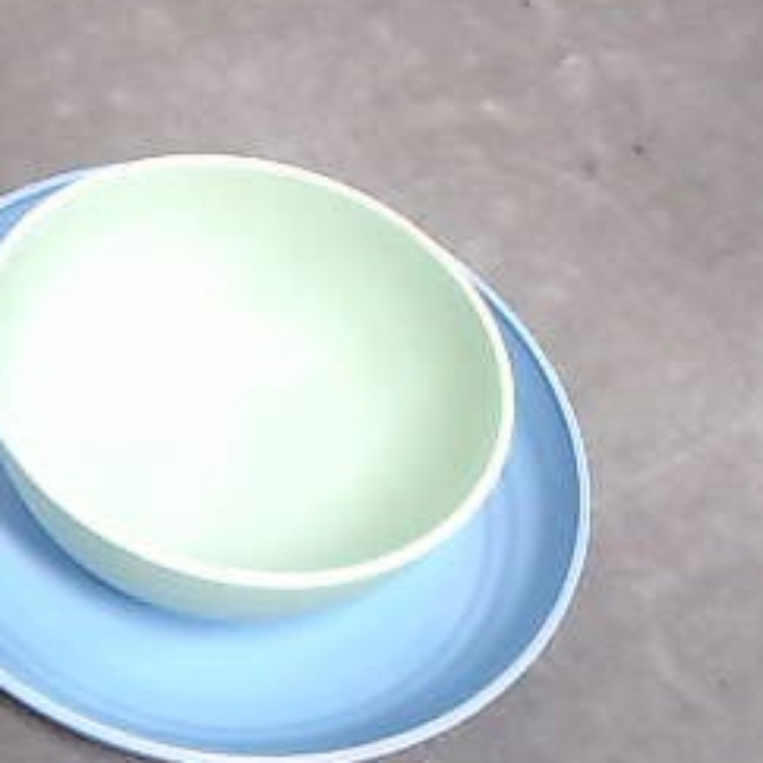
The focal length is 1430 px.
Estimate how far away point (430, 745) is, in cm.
37.5
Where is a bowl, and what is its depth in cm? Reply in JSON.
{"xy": [241, 373], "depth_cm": 42.4}
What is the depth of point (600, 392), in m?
0.451
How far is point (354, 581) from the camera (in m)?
0.347
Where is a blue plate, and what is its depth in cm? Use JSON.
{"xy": [332, 688], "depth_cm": 37.1}
